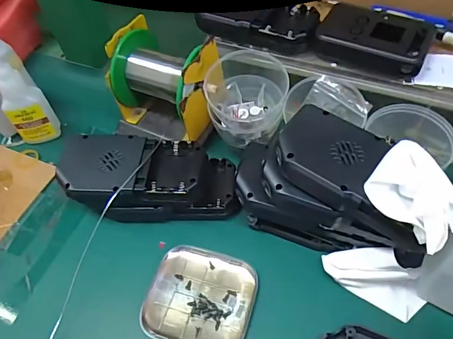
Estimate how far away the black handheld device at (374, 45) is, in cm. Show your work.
Edges: (317, 26), (427, 53)
True size ≈ 9.5 cm
Size in pixels = sqrt((427 - 317)^2 + (53 - 26)^2) = 113 px
Focal length ≈ 380 px
Distance from the camera = focal length * true size / size in pixels = 380 * 9.5 / 113 = 31.9 cm
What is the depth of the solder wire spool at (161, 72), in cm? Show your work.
Edges: (140, 13), (140, 126)
True size ≈ 10.4 cm
Size in pixels = 126 - 13 = 113 px
Distance from the camera = focal length * true size / size in pixels = 380 * 10.4 / 113 = 35.0 cm
